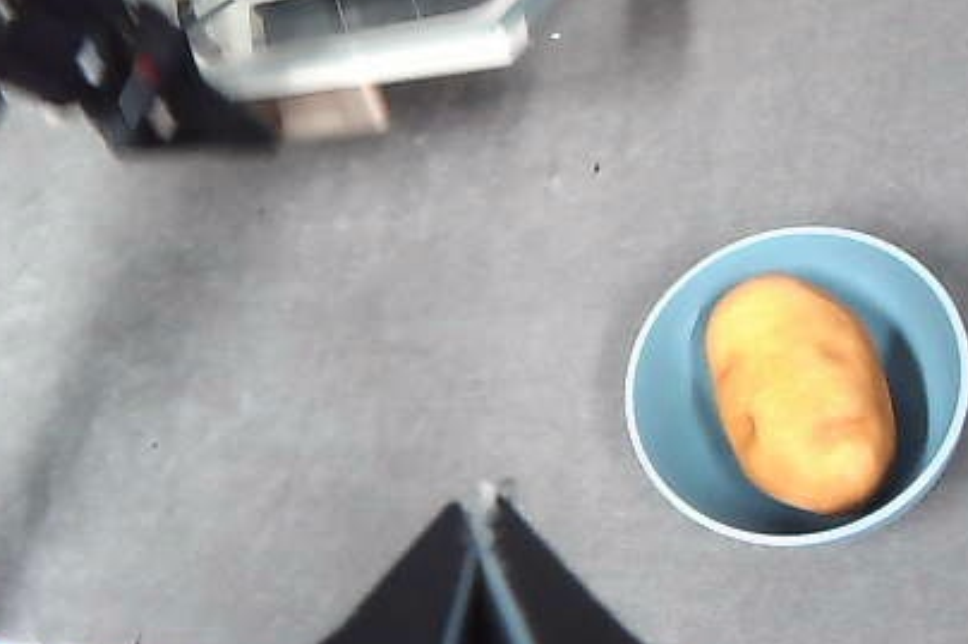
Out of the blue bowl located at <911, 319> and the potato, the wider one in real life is the blue bowl.
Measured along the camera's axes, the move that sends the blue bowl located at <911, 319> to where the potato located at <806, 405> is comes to 0.045 m left, 0.029 m down and 0.023 m back.
